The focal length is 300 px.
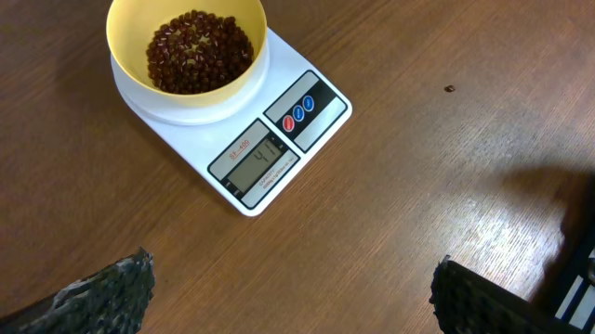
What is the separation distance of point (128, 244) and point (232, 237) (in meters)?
0.092

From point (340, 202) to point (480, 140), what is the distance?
0.567 feet

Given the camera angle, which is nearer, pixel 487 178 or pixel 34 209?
pixel 34 209

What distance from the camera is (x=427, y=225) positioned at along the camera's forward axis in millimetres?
299

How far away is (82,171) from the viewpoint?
27.9 centimetres

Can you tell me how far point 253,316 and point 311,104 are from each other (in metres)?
0.203

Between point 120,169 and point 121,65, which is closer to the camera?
point 121,65

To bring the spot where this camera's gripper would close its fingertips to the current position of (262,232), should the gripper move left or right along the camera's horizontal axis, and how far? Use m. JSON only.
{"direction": "left", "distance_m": 0.032}

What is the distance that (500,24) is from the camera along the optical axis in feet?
1.206

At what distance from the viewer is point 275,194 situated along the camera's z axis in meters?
0.277

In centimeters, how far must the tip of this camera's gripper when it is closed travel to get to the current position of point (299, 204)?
19.6

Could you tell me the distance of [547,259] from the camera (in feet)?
0.999

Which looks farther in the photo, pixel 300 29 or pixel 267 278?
pixel 300 29

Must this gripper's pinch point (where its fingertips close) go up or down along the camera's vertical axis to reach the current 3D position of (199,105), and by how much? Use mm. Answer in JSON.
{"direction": "up", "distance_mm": 86}

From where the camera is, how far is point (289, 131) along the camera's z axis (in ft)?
0.945

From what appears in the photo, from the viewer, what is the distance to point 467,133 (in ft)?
1.077

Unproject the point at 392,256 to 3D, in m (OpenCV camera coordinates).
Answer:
(0.091, 0.086, 0.289)

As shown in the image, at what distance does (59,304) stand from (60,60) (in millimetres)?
335

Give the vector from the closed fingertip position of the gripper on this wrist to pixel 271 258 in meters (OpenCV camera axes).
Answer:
(-0.023, 0.050, 0.182)

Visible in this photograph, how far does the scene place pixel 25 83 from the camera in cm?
29.3

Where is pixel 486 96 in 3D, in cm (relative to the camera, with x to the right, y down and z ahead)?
(21.6, -8.1, 34.2)

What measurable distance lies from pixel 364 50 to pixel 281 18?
0.331 feet

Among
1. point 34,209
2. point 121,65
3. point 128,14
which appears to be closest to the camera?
point 121,65

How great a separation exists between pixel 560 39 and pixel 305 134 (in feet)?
1.160

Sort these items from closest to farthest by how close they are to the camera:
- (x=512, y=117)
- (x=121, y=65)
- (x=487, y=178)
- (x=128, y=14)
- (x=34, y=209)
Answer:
(x=121, y=65)
(x=128, y=14)
(x=34, y=209)
(x=487, y=178)
(x=512, y=117)

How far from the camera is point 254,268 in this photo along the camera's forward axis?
0.274 meters

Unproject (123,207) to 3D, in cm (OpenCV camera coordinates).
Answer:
(-16.0, 3.6, 27.5)
